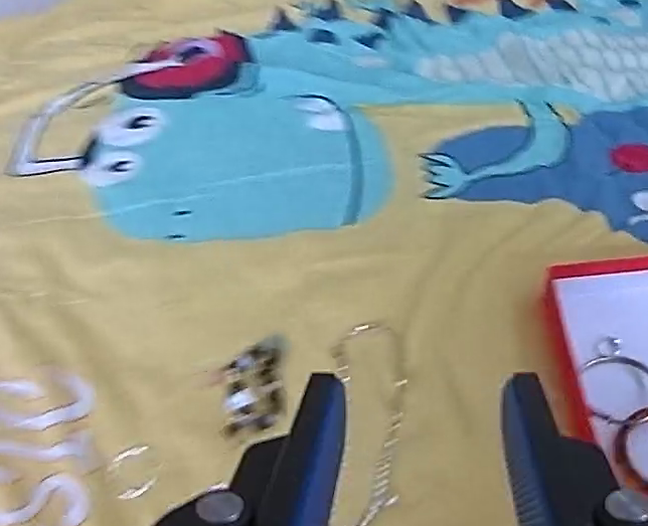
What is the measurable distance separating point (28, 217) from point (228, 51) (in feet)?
1.21

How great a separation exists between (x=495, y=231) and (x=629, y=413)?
0.21 meters

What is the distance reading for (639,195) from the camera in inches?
22.15

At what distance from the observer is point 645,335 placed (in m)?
0.45

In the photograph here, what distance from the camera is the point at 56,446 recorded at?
435 millimetres

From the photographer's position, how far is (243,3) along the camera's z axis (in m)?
0.96

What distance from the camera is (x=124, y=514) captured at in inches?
15.68

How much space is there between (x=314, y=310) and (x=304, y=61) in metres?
0.42

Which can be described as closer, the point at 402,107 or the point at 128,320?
the point at 128,320

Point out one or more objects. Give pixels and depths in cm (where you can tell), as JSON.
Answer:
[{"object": "silver hoop", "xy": [625, 379]}, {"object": "silver chain", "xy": [376, 414]}, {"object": "thin silver ring", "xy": [133, 471]}, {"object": "bedspread", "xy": [133, 278], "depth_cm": 55.4}]

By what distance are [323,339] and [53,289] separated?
268 millimetres

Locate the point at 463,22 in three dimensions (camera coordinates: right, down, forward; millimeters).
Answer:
(202, -361, 860)

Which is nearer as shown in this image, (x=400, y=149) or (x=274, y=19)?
(x=400, y=149)

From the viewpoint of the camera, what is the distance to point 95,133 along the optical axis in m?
0.74

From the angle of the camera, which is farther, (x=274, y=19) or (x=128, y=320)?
(x=274, y=19)

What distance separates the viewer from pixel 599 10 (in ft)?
2.87

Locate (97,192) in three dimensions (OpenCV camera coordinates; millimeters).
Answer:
(-252, -74, 648)

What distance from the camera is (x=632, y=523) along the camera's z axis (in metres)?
0.07
